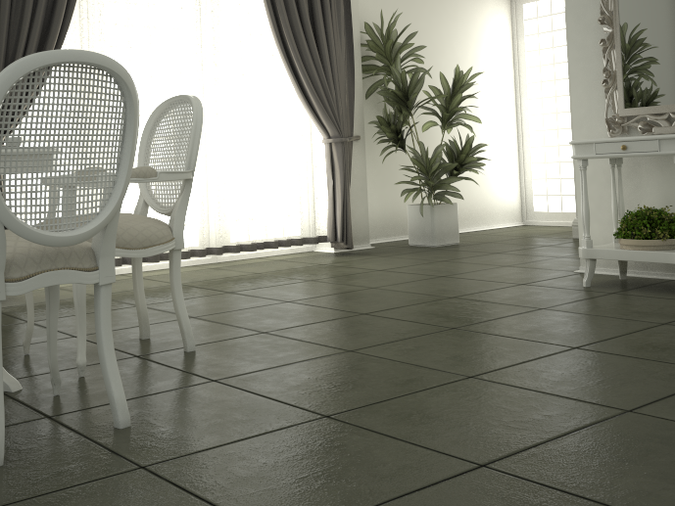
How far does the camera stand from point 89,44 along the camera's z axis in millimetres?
5771

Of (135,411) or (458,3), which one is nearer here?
(135,411)

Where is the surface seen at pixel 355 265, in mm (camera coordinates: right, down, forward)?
(125, 86, 6279)

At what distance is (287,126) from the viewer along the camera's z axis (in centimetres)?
679

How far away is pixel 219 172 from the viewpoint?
21.1ft

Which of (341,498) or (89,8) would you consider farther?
(89,8)

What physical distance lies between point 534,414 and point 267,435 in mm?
748

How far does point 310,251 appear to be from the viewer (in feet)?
24.4

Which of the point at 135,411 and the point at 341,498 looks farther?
the point at 135,411

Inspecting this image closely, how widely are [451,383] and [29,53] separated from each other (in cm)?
369

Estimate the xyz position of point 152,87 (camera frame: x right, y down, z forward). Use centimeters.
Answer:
(-132, -117, 603)

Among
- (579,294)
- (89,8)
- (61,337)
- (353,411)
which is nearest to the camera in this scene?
(353,411)

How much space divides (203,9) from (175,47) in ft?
1.37

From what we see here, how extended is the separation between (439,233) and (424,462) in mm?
5314

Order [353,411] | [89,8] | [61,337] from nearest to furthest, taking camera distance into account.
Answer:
[353,411] → [61,337] → [89,8]

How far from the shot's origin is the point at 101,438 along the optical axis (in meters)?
2.45

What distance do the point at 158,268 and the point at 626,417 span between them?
4.60 m

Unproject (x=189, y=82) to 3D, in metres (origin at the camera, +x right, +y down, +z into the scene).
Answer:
(-1.10, -1.26, 6.29)

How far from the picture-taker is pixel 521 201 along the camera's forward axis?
9.29 metres

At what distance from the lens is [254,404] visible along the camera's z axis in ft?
8.98

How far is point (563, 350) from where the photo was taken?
330 centimetres

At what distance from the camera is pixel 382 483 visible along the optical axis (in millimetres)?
2041

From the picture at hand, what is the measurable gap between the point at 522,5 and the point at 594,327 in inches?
240
